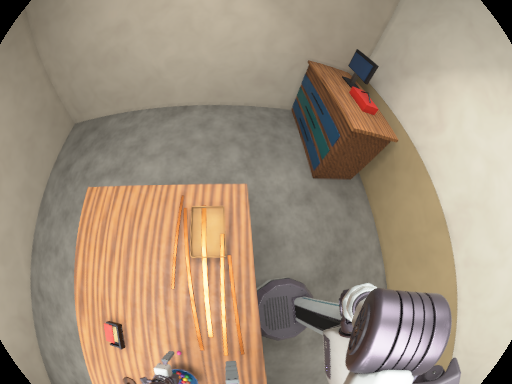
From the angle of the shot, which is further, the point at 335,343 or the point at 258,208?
the point at 258,208

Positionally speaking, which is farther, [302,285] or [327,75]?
[327,75]

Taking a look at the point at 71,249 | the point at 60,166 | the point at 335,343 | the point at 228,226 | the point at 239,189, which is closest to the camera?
the point at 335,343

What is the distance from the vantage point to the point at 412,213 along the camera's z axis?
4.375 ft

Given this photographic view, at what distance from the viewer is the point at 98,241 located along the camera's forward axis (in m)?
0.642

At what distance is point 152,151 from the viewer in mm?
1834

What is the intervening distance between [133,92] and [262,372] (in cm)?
311.3

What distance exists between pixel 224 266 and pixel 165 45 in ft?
7.514

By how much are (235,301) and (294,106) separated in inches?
99.77

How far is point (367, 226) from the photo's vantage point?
6.096 feet

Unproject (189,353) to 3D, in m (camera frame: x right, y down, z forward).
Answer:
(-0.292, 0.708, 0.513)

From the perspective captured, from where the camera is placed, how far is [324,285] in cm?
149.0

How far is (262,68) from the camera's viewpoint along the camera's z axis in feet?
6.137

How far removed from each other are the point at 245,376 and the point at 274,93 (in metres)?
2.854

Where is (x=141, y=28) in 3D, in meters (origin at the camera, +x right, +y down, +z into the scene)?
(-1.261, -1.801, 1.063)

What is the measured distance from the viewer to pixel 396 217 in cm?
155.4

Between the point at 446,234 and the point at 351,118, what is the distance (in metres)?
1.393

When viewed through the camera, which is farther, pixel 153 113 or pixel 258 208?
pixel 153 113

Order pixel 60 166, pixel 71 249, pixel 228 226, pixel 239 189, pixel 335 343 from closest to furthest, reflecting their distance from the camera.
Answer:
1. pixel 335 343
2. pixel 228 226
3. pixel 239 189
4. pixel 71 249
5. pixel 60 166

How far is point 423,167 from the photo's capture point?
1186mm

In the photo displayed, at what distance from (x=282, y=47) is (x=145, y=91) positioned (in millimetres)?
1889

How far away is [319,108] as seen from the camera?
170.9 centimetres

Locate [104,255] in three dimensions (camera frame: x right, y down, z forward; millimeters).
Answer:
(-757, 317, 622)
